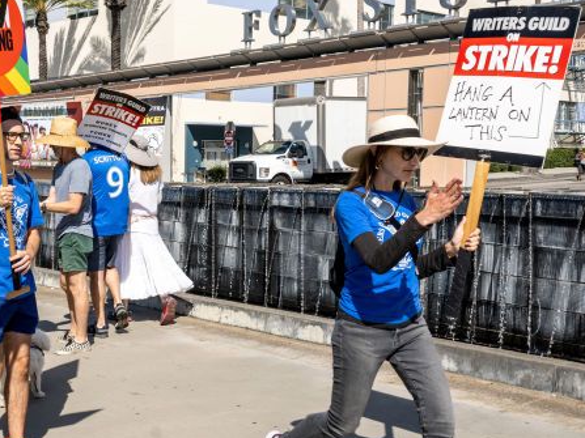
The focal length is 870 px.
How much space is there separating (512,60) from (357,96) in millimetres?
29087

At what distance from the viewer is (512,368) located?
671cm

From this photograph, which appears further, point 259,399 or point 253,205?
point 253,205

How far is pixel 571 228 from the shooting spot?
663cm

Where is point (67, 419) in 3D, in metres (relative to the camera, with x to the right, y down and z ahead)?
(-1.47, 1.32, 5.56)

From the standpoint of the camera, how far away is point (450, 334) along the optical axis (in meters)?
7.37

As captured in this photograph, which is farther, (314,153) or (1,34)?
(314,153)

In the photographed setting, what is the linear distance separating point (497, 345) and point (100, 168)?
3834mm

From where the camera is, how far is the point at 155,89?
28365 millimetres

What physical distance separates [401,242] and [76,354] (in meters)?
4.50

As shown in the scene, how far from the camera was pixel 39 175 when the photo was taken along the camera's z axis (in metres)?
23.6

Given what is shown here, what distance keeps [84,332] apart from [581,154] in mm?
44054

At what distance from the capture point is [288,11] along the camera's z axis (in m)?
35.7

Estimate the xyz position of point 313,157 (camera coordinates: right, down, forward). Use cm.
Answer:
(68, -213, 3021)

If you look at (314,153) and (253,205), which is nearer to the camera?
(253,205)

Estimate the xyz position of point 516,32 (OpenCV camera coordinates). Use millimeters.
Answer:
(1158, -986, 4753)

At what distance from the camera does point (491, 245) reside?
277 inches

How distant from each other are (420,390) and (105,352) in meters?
4.21

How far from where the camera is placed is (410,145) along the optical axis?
387 centimetres

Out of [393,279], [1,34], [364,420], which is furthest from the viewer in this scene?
[1,34]

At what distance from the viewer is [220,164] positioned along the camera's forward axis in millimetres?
36417

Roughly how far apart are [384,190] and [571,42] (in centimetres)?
134

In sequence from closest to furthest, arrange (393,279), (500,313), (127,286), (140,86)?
(393,279), (500,313), (127,286), (140,86)
